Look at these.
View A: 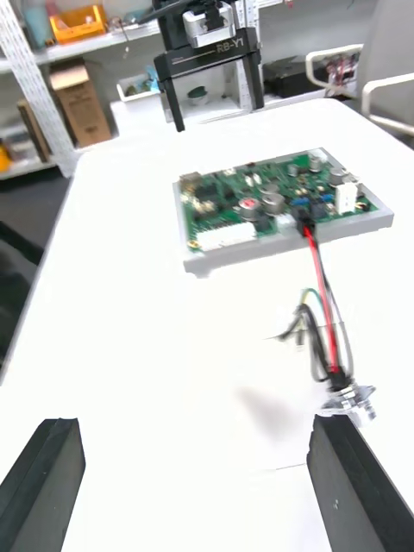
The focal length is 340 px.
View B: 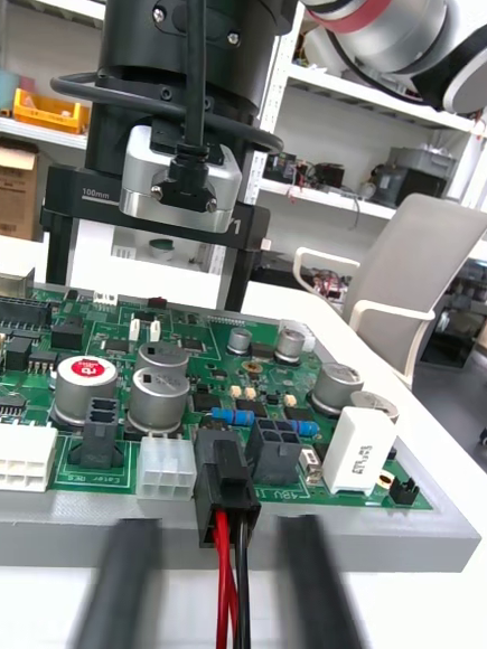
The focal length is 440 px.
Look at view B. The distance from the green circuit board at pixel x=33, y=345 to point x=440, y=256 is 1252 millimetres.
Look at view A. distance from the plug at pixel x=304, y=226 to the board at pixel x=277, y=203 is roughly 42 millimetres
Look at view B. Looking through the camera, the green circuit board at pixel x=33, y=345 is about 165 millimetres away.
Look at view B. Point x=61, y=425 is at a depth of 126 millimetres.
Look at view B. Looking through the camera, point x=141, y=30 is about 198 millimetres away.
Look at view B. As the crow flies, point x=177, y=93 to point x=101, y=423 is 163 millimetres.
